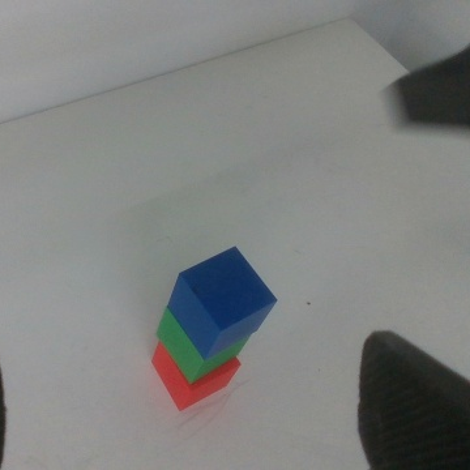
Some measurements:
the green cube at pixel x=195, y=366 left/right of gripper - right
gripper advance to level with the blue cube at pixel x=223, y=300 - 25 cm
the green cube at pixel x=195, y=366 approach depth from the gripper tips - 27 cm
